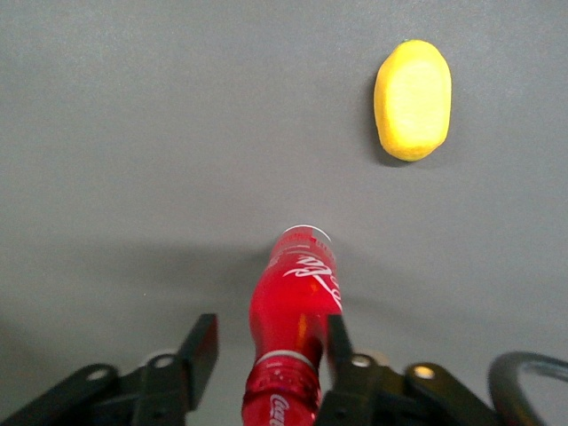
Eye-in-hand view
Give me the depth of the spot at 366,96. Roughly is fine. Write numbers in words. twenty-seven centimetres
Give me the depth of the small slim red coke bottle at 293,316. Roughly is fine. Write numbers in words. fifteen centimetres
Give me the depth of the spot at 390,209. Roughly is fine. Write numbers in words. twenty-eight centimetres
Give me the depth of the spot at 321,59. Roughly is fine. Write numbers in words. twenty-seven centimetres
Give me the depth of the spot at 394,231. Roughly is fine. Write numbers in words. twenty-nine centimetres
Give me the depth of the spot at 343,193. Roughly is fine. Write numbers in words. twenty-eight centimetres
